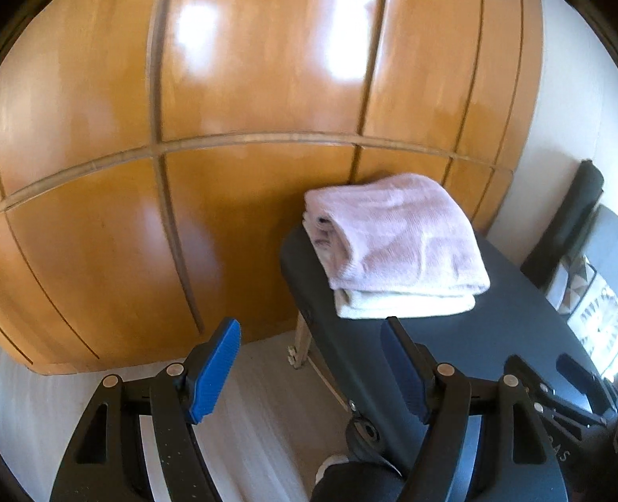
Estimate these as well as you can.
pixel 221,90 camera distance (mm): 278
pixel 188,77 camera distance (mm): 242
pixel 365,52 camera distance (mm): 313
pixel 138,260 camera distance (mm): 388
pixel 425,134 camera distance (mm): 497
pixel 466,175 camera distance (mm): 693
